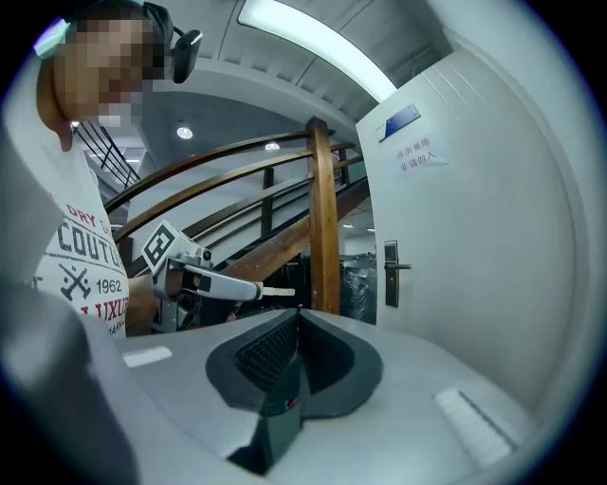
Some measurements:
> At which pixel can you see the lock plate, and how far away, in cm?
(392, 274), 66 cm
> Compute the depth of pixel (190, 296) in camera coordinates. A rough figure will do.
Around 16 cm.
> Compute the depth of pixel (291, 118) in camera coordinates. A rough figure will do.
Around 108 cm.
